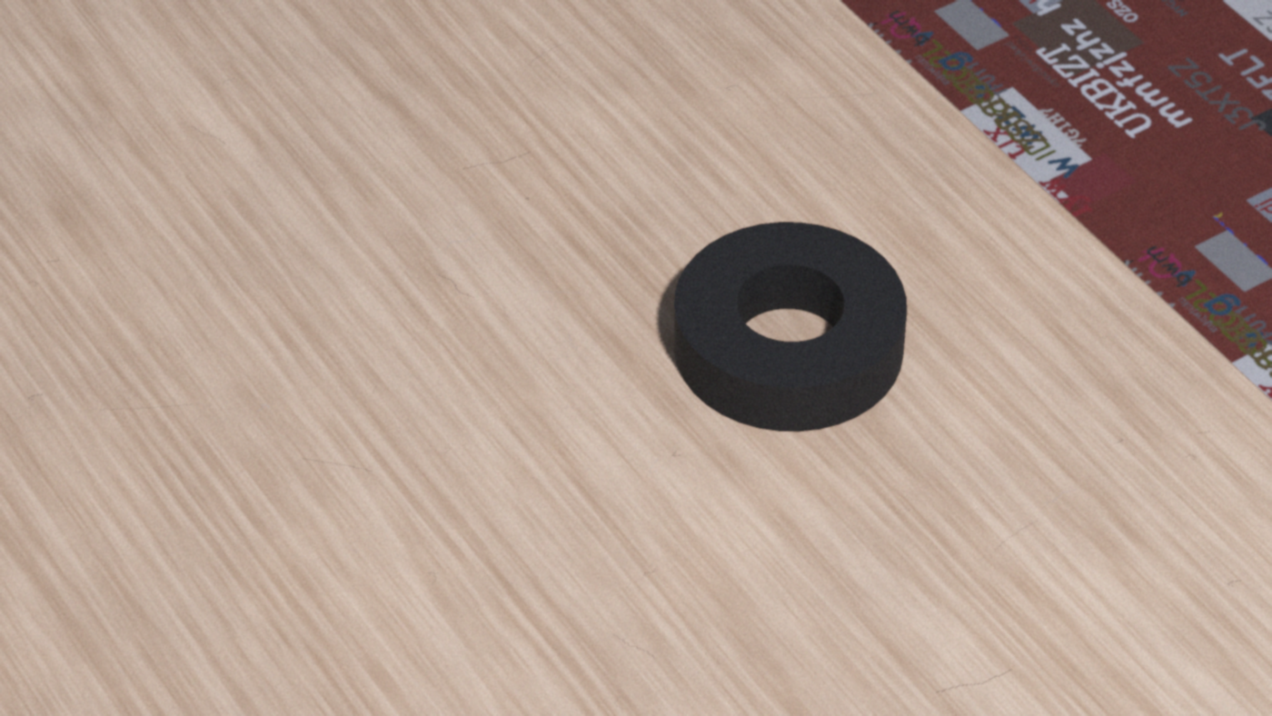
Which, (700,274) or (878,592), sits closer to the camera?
(878,592)

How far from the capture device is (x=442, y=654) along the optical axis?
894 mm

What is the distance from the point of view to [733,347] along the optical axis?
3.110 feet

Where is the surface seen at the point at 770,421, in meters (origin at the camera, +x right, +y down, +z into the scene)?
(0.039, 0.018, 0.948)

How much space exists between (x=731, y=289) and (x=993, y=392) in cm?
8.3

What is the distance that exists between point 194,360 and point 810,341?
0.185 meters

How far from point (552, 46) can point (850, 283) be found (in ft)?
0.524

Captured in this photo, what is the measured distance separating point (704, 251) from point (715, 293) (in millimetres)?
18

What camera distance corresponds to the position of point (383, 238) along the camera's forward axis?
3.305 ft

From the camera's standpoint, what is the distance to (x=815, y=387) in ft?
3.076

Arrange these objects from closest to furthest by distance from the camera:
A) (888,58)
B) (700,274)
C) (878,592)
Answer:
(878,592)
(700,274)
(888,58)

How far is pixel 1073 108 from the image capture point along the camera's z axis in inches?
79.10

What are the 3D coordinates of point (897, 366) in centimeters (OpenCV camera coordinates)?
(7.7, 0.3, 96.0)

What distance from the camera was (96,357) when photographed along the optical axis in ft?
3.191

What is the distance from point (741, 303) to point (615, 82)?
0.119 m

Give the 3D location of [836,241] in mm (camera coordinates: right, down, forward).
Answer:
(60, -35, 978)

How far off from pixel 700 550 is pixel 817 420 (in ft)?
0.190

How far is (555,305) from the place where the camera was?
0.987 meters

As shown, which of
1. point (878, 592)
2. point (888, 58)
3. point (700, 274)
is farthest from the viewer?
point (888, 58)

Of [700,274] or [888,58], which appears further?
[888,58]

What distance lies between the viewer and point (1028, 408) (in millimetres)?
957

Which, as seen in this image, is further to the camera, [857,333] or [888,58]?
[888,58]

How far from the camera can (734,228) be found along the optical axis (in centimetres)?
101.0
